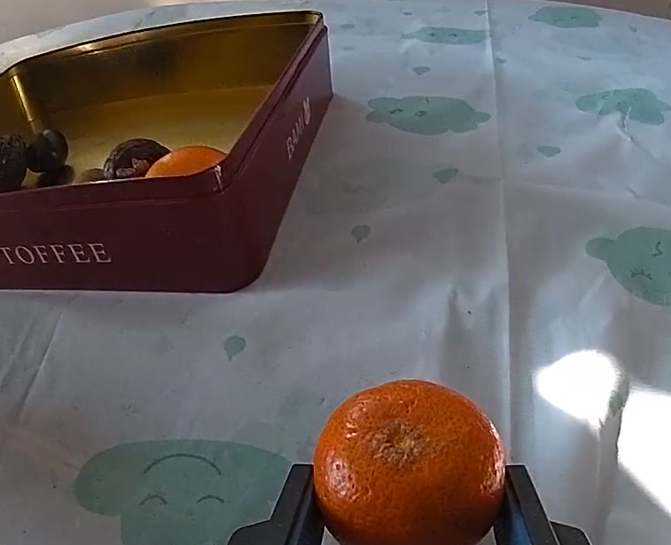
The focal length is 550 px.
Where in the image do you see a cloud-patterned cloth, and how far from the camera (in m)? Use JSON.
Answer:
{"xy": [668, 270], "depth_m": 0.185}

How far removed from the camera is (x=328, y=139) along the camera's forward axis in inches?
10.73

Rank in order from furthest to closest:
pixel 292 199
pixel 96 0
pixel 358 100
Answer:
pixel 96 0 > pixel 358 100 > pixel 292 199

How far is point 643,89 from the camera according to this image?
0.300 meters

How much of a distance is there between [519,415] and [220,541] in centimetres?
9.3

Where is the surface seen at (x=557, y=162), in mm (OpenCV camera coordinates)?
(103, -54, 239)

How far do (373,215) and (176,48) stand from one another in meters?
0.194

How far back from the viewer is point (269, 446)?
0.502ft

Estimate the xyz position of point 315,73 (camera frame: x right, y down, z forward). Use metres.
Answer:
(-0.012, -0.102, 0.268)

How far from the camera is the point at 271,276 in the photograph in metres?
0.204

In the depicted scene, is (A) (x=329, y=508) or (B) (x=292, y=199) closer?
(A) (x=329, y=508)

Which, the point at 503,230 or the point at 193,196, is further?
the point at 503,230

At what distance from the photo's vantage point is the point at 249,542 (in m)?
0.087

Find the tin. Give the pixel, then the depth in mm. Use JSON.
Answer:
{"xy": [74, 257], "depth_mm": 199}

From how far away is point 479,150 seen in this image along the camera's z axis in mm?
251

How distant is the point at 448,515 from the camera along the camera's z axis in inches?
3.65

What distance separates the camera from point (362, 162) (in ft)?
0.828

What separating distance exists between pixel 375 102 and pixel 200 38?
118mm

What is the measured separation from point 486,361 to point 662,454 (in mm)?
63
